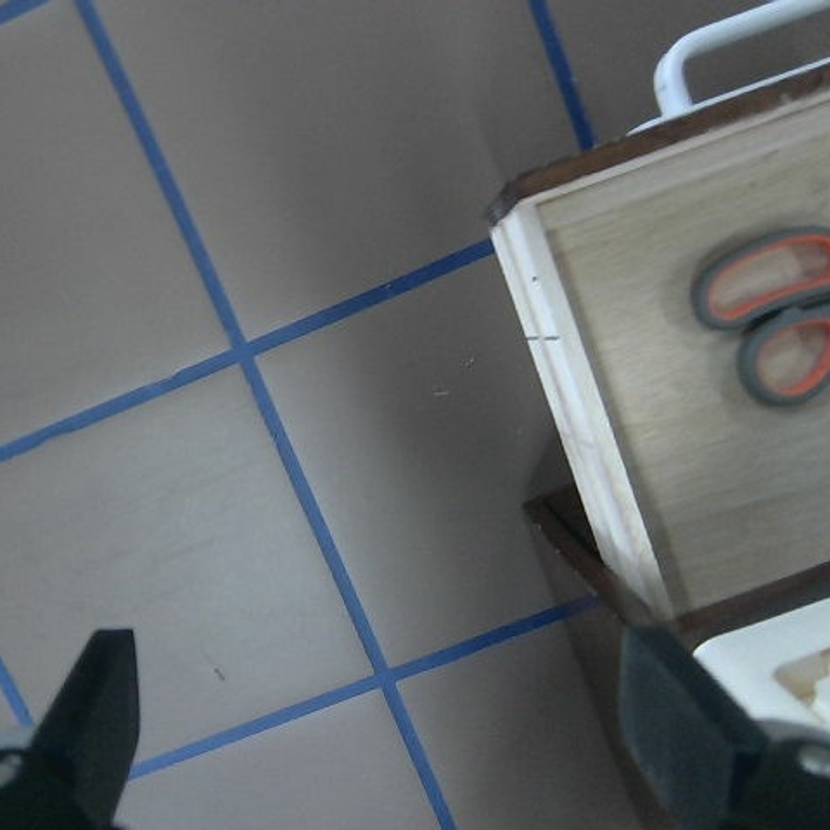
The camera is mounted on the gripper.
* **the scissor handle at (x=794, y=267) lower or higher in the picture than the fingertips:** higher
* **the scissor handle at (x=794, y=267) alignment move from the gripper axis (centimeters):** right 21.1; up 10.4
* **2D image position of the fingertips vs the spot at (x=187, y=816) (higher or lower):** higher
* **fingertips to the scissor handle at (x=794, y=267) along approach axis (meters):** 0.220
